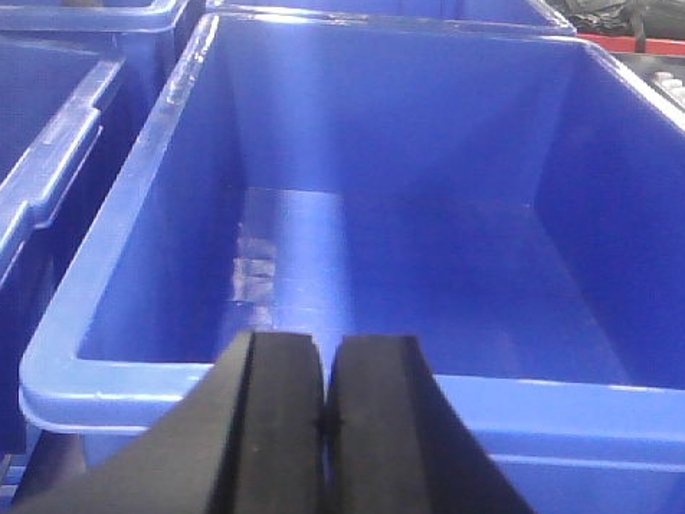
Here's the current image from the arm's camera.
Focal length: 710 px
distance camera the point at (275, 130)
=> approximately 666 millimetres
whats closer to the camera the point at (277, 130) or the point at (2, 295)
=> the point at (2, 295)
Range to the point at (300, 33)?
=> approximately 623 millimetres
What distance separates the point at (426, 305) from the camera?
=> approximately 564 millimetres
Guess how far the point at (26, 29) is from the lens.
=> approximately 506 millimetres
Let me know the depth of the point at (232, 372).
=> approximately 106 millimetres
